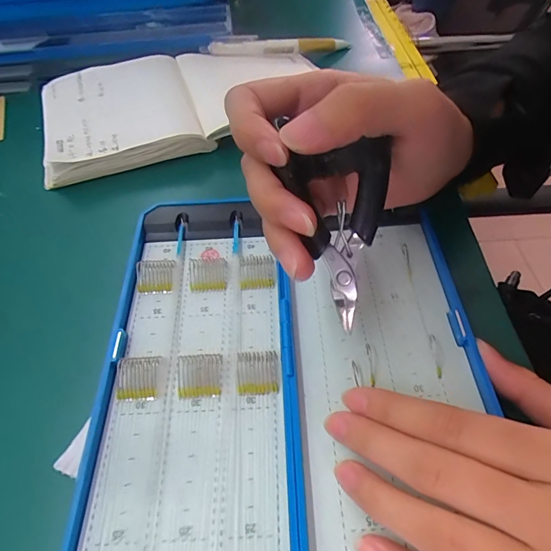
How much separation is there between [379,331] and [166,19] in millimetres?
358

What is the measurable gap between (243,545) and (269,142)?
15.4 centimetres

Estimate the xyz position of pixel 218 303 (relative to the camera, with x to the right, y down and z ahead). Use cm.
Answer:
(-3.2, 1.5, 21.7)

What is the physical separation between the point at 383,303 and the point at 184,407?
11.4 centimetres

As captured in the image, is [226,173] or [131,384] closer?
[131,384]

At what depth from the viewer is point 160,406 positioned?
0.18 meters

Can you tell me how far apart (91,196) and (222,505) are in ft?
0.81

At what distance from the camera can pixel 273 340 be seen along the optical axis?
20.2 centimetres

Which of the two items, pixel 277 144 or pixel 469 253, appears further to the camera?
pixel 469 253

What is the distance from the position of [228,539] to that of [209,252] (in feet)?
0.48

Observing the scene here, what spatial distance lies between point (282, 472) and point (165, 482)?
4.9 centimetres

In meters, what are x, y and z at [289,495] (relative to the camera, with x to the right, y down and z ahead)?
(0.006, 0.090, 0.160)

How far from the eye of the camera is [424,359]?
189 mm

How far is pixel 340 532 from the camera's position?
0.15 metres

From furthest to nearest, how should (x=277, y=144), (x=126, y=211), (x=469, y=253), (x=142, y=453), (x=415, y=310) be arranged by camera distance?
(x=126, y=211) → (x=469, y=253) → (x=415, y=310) → (x=142, y=453) → (x=277, y=144)

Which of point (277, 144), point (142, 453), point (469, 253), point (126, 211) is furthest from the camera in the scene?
point (126, 211)

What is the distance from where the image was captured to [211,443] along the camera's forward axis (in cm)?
17.4

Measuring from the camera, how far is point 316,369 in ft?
0.63

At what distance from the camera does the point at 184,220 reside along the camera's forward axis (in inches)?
9.90

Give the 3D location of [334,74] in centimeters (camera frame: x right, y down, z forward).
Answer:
(2.6, -8.8, 17.1)

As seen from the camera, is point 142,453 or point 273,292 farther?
point 273,292

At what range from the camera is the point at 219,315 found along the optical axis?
213 mm

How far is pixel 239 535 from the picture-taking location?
15.2 centimetres
